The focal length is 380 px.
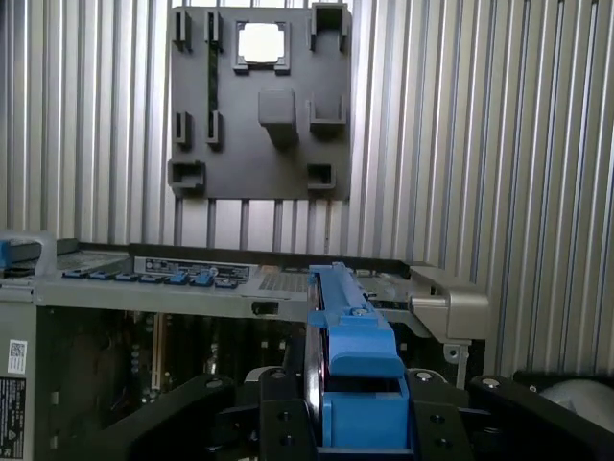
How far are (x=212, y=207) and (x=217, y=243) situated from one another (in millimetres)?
42

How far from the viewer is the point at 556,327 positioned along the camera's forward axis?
464 millimetres

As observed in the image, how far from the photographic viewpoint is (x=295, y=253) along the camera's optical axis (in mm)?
447

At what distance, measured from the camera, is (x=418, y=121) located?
44.7 cm

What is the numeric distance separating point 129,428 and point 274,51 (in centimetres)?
41.5

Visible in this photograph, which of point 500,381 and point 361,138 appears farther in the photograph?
point 361,138

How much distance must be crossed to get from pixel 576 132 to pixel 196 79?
0.452 meters

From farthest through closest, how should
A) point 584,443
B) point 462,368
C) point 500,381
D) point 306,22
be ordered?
point 306,22 → point 462,368 → point 500,381 → point 584,443

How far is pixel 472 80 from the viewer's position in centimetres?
44.4

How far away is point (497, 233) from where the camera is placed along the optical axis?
17.81 inches

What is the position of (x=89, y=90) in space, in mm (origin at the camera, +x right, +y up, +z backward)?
(-252, 169, -438)

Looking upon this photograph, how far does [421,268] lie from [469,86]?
0.759 ft

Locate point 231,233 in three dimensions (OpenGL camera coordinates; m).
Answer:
(-0.087, 0.002, -0.445)

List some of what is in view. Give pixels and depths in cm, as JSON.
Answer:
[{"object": "disk", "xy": [349, 350], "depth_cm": 10.8}]

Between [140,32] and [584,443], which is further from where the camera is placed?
[140,32]

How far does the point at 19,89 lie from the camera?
437 millimetres

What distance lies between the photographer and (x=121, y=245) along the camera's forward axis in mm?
437

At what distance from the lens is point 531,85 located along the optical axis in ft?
1.465
